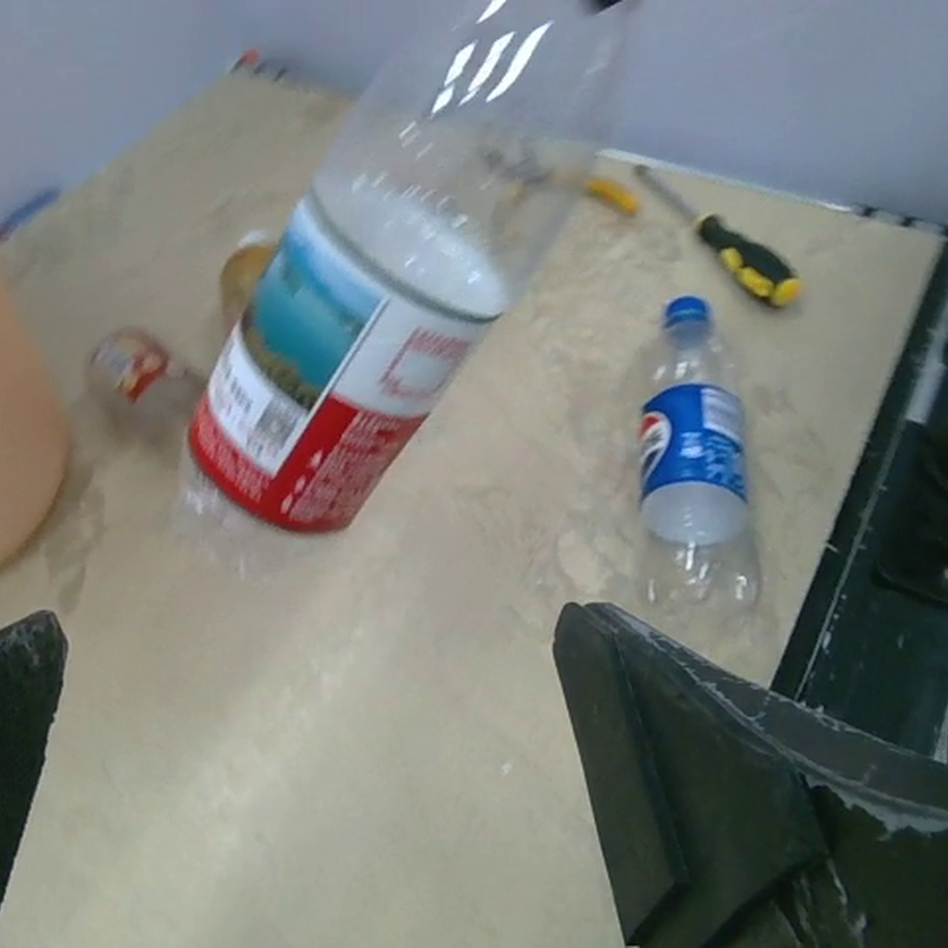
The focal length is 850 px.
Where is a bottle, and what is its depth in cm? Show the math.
Pixel: (692, 439)
Endpoints: (638, 452), (743, 450)
Size in pixels = √((743 - 638)² + (452 - 450)²) = 105 px
Real size ≈ 5.5 cm
Distance = focal length × real size / size in pixels = 850 × 5.5 / 105 = 44.5 cm
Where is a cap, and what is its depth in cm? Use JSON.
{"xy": [686, 311], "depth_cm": 54.6}
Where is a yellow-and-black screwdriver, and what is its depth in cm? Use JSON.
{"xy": [761, 271], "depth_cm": 59.0}
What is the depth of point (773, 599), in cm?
46.4
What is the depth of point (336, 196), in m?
0.220
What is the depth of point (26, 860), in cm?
41.7
